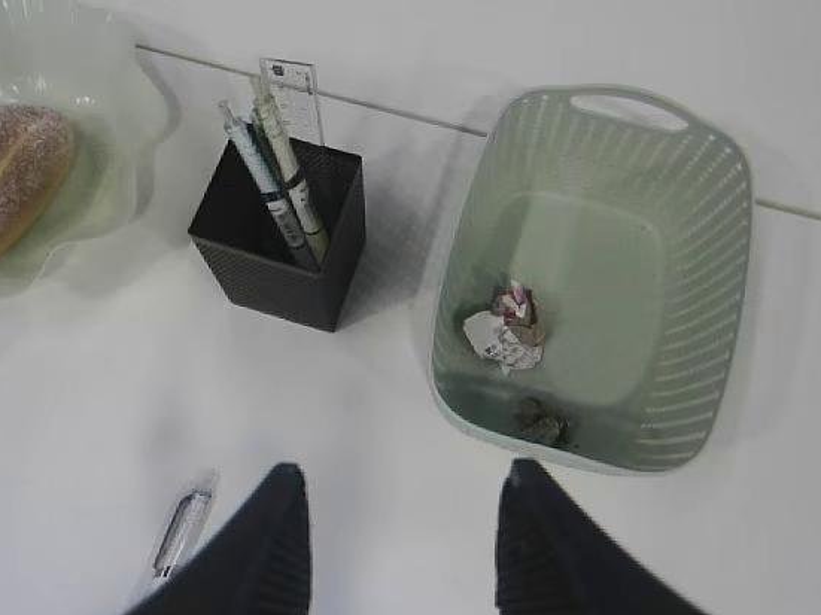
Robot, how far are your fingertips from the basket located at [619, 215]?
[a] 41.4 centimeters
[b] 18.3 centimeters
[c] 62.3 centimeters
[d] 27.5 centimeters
a
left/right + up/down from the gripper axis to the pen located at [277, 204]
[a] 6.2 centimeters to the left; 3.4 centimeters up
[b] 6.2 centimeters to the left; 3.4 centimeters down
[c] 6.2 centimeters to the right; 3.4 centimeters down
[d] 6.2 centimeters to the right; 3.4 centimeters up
b
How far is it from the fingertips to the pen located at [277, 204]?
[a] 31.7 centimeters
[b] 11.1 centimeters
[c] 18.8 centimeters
a
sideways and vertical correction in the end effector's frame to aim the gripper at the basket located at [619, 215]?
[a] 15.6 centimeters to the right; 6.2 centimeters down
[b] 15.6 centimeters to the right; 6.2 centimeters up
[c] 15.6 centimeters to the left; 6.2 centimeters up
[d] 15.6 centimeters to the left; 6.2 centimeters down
a
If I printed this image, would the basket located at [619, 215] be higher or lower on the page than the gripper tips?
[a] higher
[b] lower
a
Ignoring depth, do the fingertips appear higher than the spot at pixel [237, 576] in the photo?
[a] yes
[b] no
a
